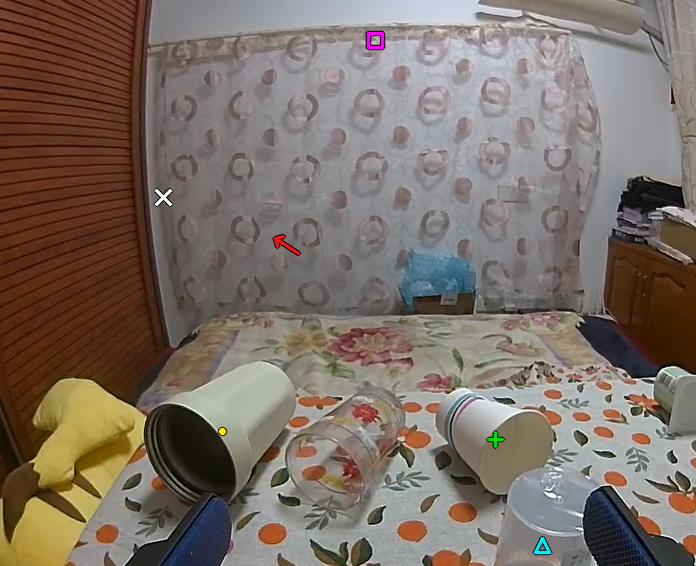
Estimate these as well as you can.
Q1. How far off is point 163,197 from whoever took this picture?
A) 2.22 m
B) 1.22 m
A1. A) 2.22 m

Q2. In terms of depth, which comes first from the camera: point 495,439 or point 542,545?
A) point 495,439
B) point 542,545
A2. B) point 542,545

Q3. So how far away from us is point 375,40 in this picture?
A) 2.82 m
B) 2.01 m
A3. B) 2.01 m

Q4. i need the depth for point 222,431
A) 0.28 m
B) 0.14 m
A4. A) 0.28 m

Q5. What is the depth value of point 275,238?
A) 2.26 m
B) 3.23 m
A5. A) 2.26 m

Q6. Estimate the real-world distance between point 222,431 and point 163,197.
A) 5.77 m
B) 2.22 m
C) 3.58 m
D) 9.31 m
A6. B) 2.22 m

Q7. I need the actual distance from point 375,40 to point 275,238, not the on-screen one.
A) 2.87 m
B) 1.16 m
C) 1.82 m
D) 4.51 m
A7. B) 1.16 m

